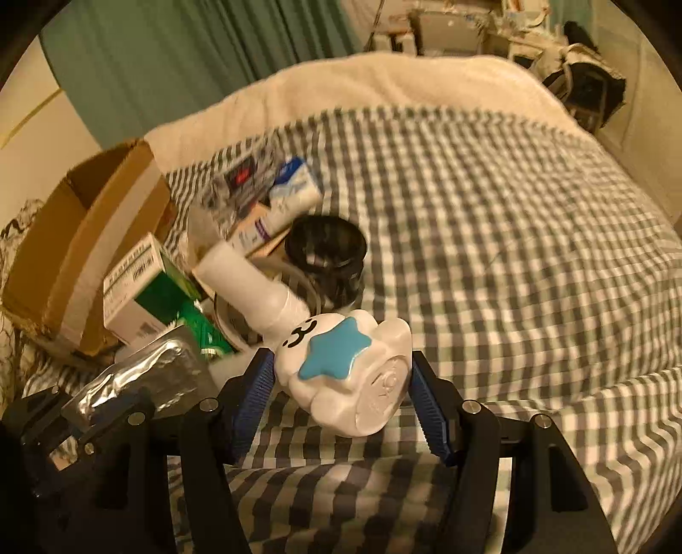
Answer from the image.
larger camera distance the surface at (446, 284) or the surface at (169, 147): the surface at (169, 147)
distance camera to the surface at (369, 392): 3 inches
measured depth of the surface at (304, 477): 4 inches
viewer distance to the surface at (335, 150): 11 inches
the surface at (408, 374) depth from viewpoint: 4 inches
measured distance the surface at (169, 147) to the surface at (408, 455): 25 inches
